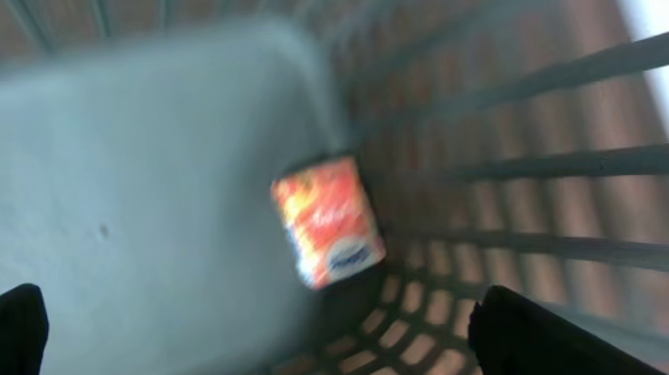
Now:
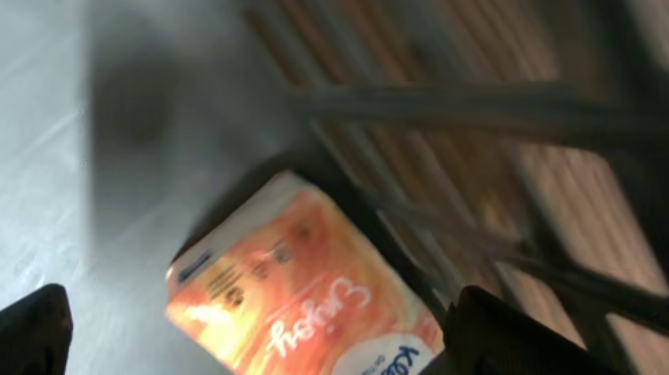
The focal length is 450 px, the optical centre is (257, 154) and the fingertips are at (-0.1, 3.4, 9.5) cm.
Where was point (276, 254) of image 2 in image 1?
[331, 178]
